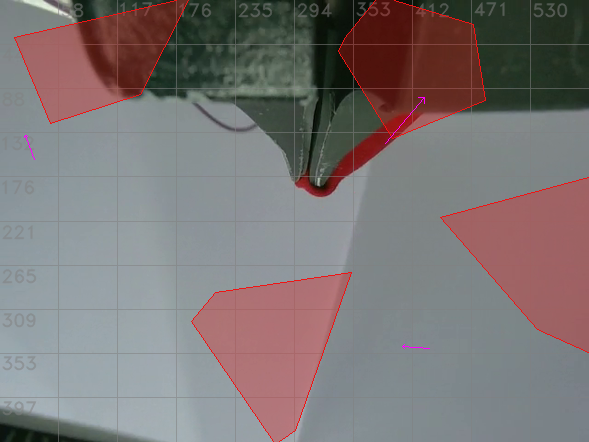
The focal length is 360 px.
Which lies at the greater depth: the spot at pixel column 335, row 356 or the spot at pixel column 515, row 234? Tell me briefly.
I think the spot at pixel column 335, row 356.
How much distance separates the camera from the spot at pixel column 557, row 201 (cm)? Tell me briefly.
55.6 cm or so.
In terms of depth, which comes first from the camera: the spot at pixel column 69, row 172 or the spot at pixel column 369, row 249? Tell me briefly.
I'd say the spot at pixel column 69, row 172.
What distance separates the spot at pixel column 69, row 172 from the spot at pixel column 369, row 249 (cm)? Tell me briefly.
65.6 cm or so.
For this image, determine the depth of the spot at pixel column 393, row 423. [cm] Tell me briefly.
Around 62.6 cm.
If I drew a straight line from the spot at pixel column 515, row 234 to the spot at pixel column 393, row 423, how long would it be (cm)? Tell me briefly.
Roughly 38.5 cm in a straight line.
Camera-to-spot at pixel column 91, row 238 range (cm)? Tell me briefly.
Estimated at 59.2 cm.
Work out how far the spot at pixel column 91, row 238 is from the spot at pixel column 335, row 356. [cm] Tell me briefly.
My estimate is 56.6 cm.
